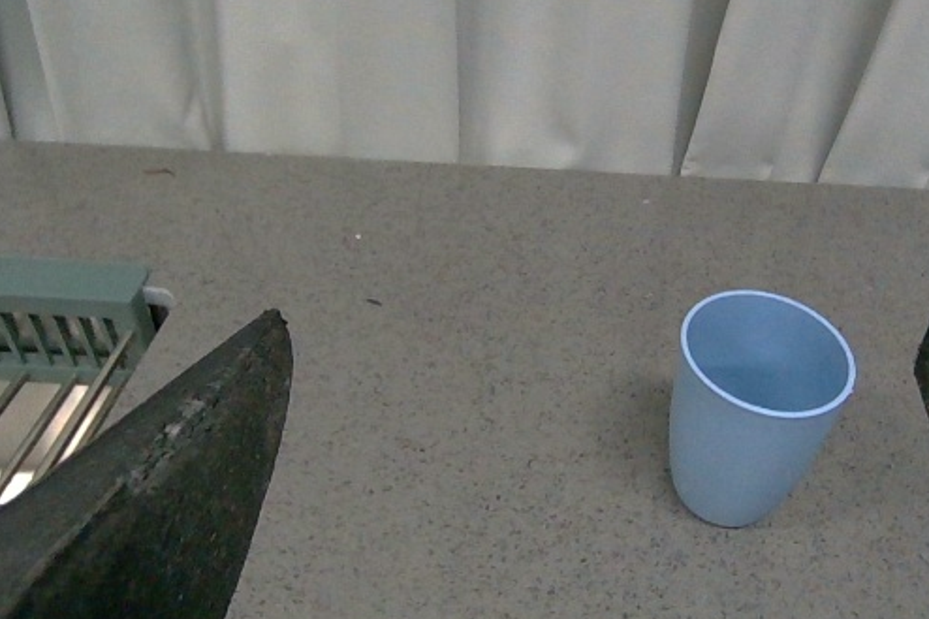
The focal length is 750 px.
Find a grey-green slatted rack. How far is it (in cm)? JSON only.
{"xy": [34, 303], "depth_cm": 48.7}
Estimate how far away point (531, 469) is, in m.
0.406
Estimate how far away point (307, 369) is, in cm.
45.7
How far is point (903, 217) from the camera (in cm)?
63.8
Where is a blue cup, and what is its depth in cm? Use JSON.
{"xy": [756, 428], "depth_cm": 31.9}
